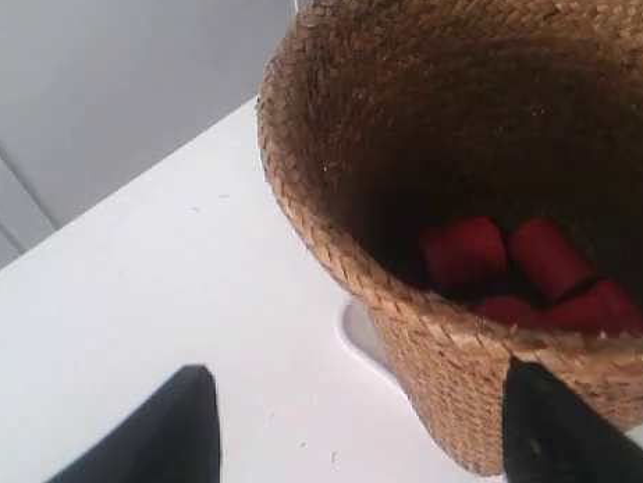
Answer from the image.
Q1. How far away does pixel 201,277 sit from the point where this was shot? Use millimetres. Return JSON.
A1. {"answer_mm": 550}

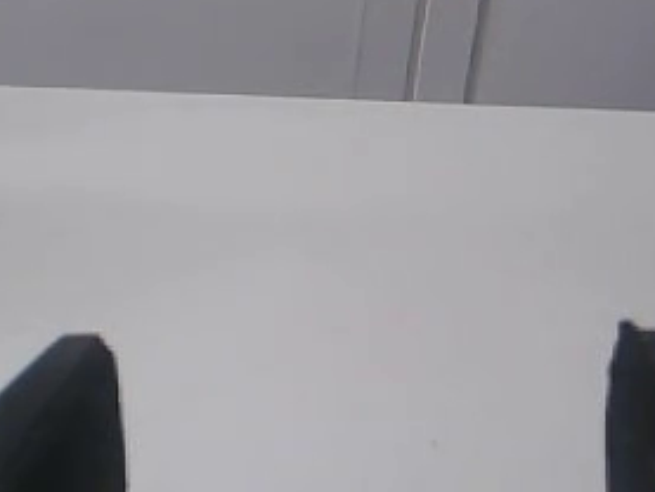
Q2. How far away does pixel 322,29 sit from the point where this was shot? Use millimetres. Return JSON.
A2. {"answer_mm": 1082}

